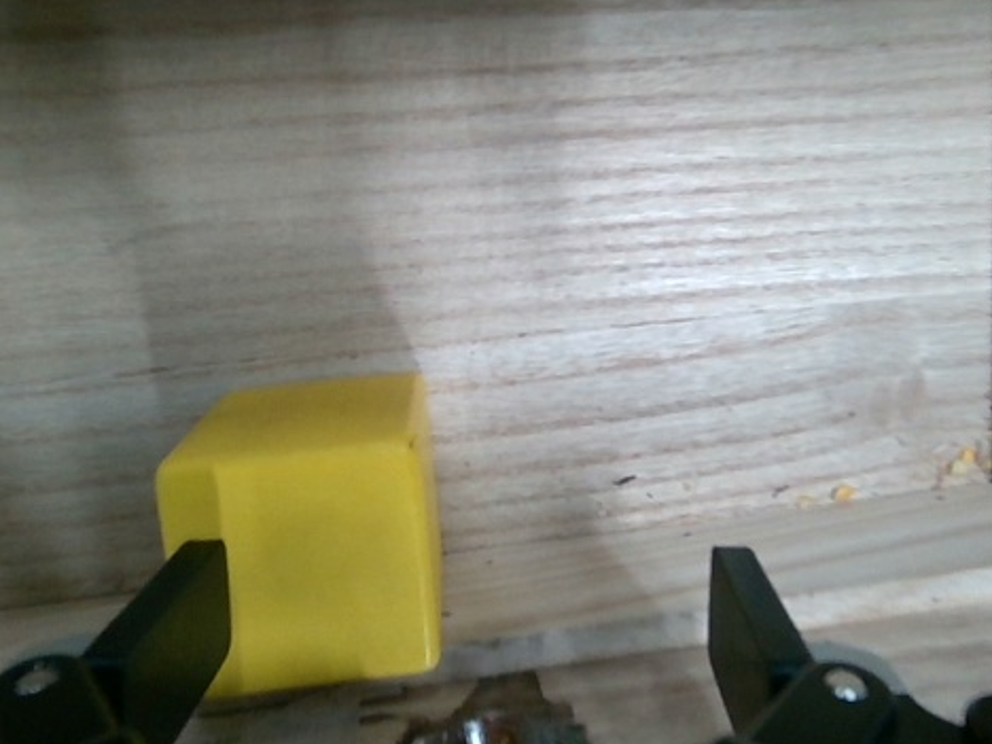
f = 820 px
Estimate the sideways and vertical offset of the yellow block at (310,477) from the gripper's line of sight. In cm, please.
3.0cm to the left, then 2.2cm up
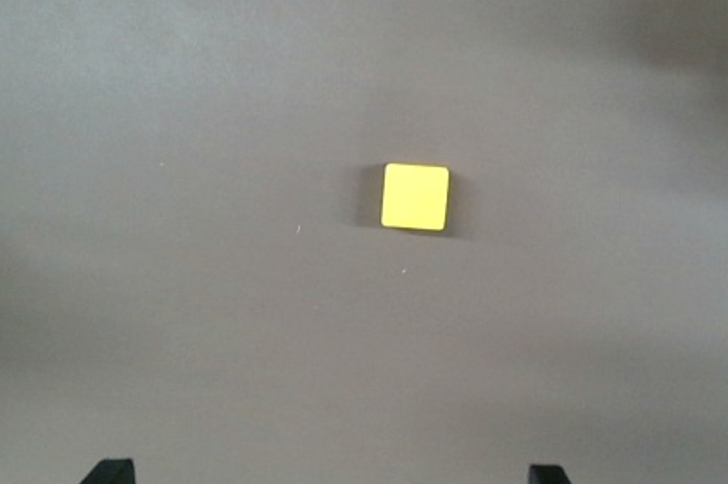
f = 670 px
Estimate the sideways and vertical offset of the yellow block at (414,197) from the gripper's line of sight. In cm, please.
4.0cm to the right, then 5.0cm up
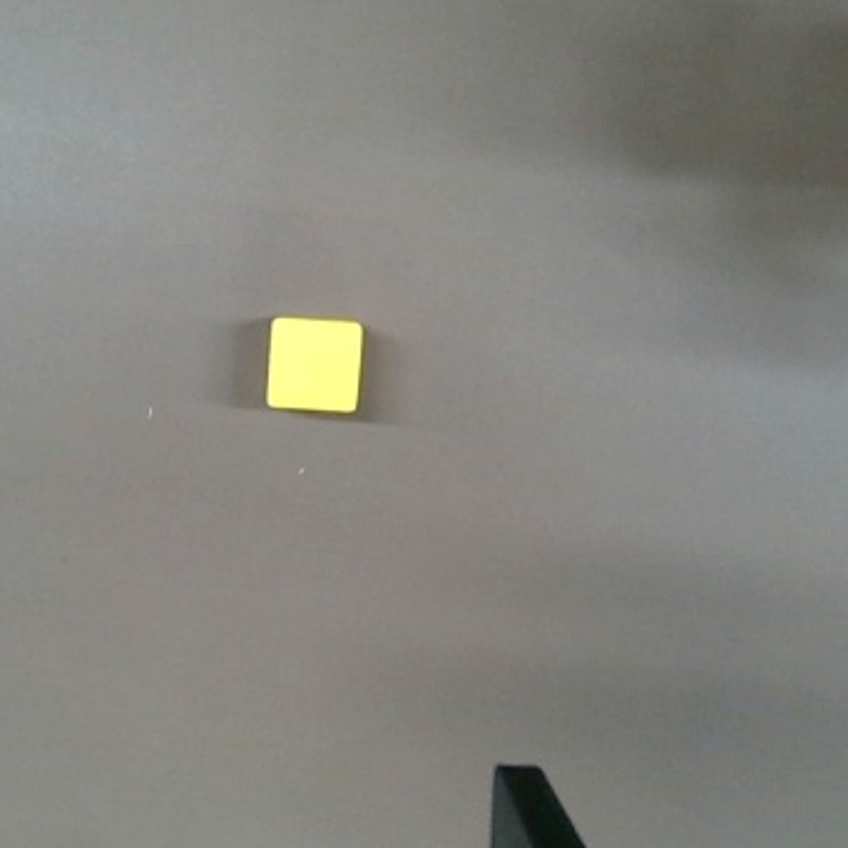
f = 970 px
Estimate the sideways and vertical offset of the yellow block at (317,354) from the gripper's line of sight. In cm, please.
3.3cm to the right, then 6.3cm up
